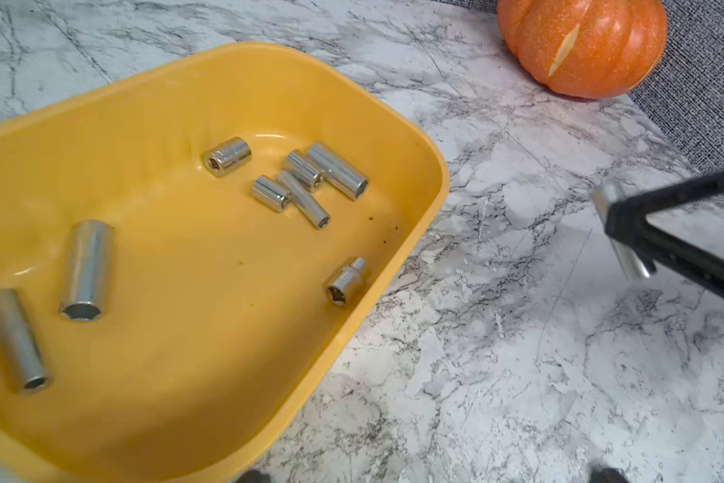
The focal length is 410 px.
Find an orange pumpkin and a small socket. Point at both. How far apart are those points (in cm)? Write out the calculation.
Orange pumpkin: at (582, 19), depth ≈ 45.2 cm
Small socket: at (347, 283), depth ≈ 24.0 cm
Gap in the image plane ≈ 34.0 cm
Depth gap = 45.2 − 24.0 = 21.2 cm
Total distance = √(gap in the image plane² + depth gap²) = √(34.0² + 21.2²) = 40.1 cm
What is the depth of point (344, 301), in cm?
24.1
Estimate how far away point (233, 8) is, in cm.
37.3
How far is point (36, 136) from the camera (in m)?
0.170
